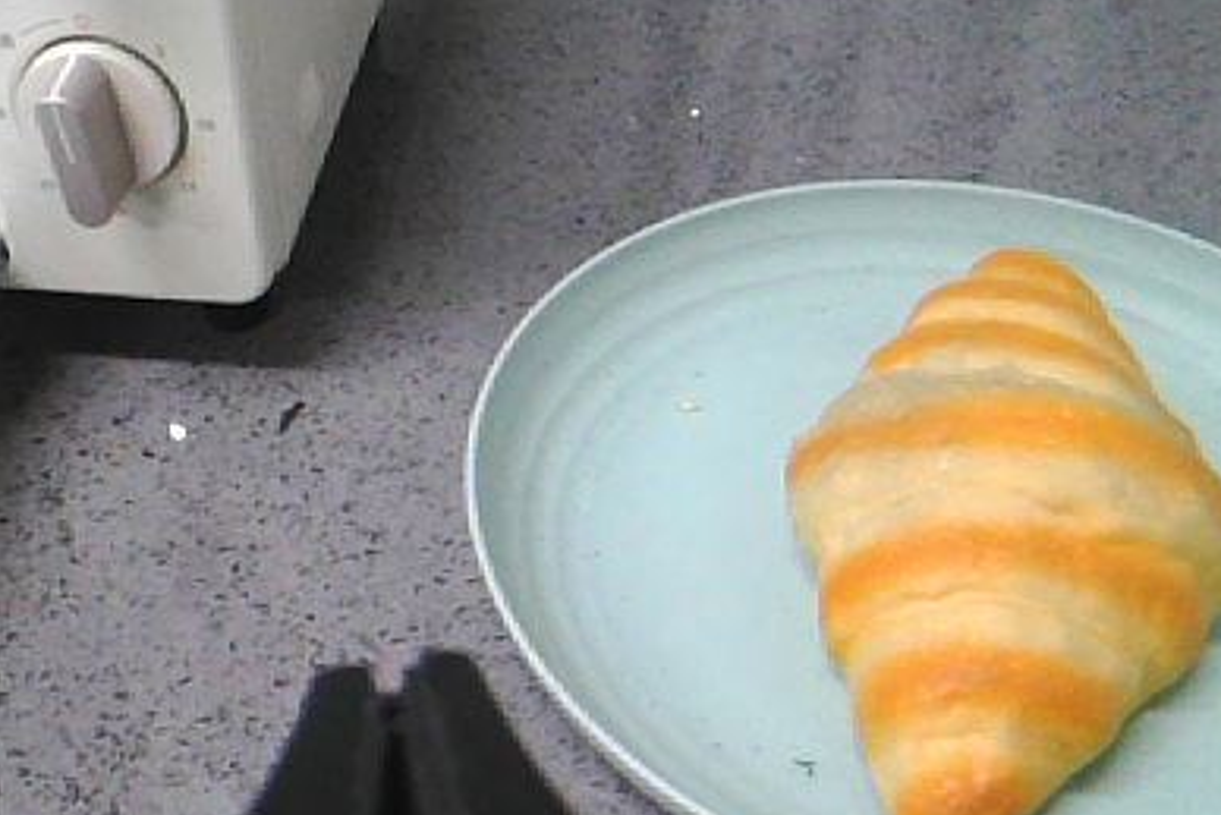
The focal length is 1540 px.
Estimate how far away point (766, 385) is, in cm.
36.5
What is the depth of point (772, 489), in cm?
33.9
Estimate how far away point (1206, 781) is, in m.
0.278
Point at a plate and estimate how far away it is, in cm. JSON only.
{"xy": [649, 398], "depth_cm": 36.2}
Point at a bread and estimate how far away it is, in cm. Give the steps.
Pixel: (1027, 539)
Opposite edges: (862, 369), (1116, 738)
Span in the image = √((1116 - 862)² + (738 - 369)²) = 448 px
Real span ≈ 8.3 cm
Distance from the camera = focal length × real span / span in the image = 1540 × 8.3 / 448 = 28.5 cm
